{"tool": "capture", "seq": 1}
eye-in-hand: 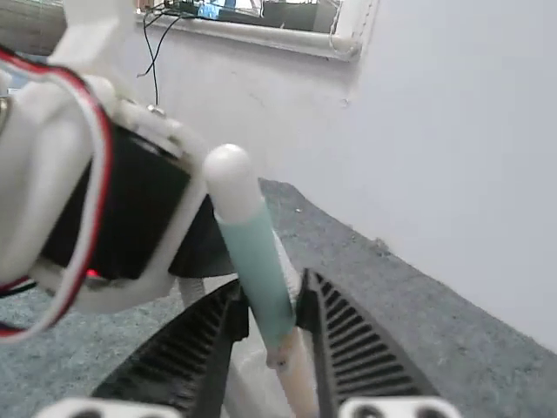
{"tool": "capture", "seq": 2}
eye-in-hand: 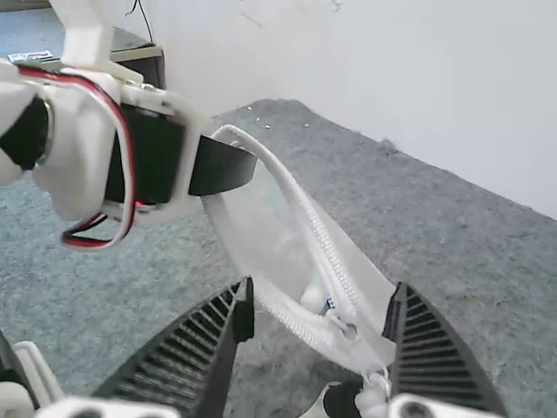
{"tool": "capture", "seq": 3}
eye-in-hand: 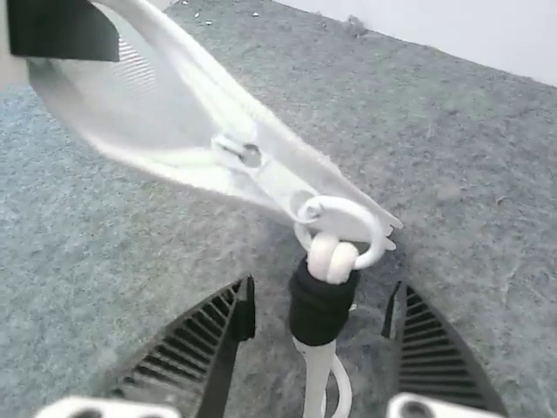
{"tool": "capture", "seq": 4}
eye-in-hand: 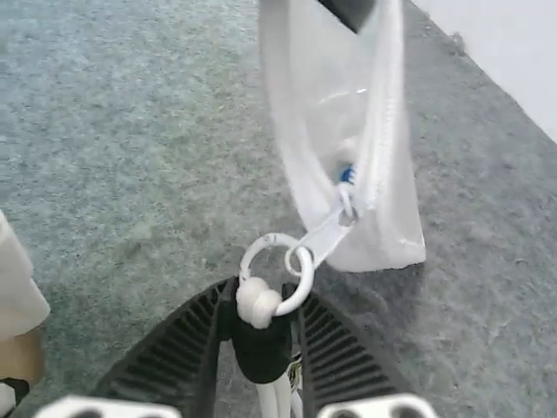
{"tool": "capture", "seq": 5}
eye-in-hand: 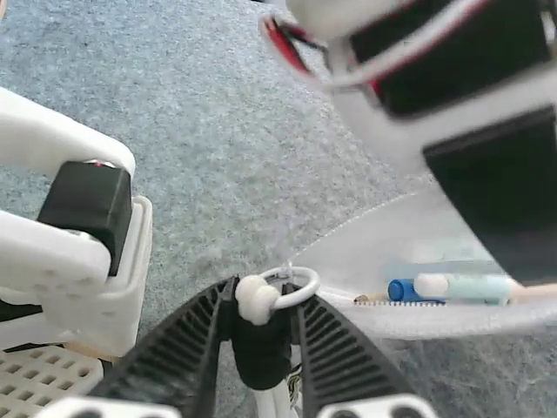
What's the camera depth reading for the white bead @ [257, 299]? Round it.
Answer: 11 cm.
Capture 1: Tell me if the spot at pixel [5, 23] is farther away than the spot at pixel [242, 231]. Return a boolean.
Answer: True
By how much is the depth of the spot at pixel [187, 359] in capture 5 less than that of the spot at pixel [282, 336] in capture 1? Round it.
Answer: 4 cm.
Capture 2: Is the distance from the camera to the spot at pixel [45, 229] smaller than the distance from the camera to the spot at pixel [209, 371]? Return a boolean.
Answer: False
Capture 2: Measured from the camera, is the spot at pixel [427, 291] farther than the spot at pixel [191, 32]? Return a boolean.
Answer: False
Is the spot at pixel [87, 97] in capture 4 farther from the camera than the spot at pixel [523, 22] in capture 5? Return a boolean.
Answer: True
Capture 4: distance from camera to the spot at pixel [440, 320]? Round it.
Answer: 26 cm.
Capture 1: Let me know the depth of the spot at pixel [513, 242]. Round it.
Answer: 45 cm.
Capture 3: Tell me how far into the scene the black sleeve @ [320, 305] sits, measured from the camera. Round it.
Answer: 12 cm.
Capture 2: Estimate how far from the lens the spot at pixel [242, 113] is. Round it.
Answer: 75 cm.
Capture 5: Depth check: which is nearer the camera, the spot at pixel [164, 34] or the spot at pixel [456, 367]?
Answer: The spot at pixel [456, 367].
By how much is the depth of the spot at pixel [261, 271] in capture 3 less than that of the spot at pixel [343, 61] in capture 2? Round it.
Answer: 40 cm.
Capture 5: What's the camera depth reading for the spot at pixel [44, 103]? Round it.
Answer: 35 cm.
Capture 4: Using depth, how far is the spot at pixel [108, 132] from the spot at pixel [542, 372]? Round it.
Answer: 35 cm.
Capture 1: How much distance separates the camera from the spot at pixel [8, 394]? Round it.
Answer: 24 cm.
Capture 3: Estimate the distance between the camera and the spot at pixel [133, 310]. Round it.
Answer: 26 cm.
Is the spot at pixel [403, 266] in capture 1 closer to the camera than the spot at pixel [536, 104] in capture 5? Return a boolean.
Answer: False
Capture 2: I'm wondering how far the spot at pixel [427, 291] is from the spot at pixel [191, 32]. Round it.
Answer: 104 cm.
